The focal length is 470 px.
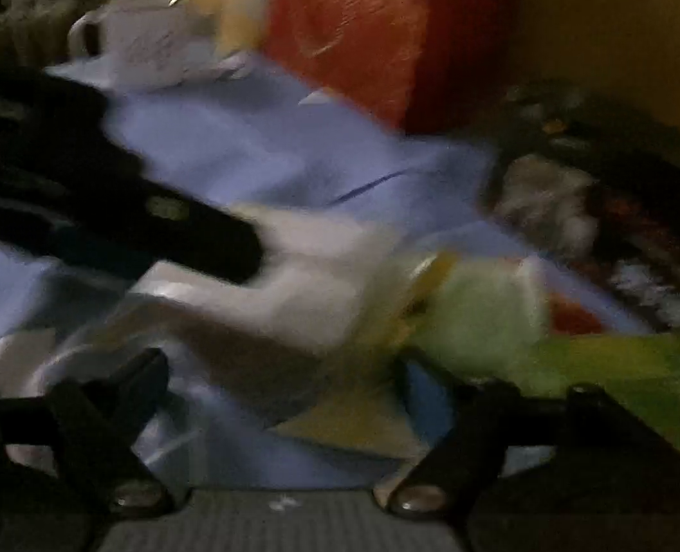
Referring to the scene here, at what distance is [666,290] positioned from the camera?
0.691ft

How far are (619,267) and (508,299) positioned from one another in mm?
99

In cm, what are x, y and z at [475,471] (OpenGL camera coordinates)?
(2.1, -2.9, -6.6)

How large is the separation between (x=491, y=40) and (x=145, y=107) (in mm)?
317

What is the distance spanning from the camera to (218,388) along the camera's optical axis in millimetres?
158

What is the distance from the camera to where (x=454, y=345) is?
0.165m

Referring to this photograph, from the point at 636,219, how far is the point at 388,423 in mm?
167

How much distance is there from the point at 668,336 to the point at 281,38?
434mm

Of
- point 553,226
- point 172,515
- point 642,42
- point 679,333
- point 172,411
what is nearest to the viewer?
point 172,515

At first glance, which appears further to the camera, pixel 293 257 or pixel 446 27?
pixel 446 27

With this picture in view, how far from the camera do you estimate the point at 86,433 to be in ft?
0.221

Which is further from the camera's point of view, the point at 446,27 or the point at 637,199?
the point at 446,27

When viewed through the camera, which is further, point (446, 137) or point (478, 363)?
point (446, 137)

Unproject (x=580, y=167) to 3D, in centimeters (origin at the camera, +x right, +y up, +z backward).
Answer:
(13.2, 5.5, -23.1)

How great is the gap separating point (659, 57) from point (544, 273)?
0.232 meters

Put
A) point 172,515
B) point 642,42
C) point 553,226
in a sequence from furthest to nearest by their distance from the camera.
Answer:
point 642,42
point 553,226
point 172,515

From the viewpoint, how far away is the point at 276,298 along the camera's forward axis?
0.153 m

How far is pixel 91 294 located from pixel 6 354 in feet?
0.149

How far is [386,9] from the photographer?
341 millimetres

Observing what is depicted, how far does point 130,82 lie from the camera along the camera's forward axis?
389mm

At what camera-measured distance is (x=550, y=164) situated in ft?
0.803

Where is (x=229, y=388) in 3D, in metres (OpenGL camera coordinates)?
(-0.037, -0.039, -0.158)

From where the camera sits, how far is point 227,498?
0.057 m
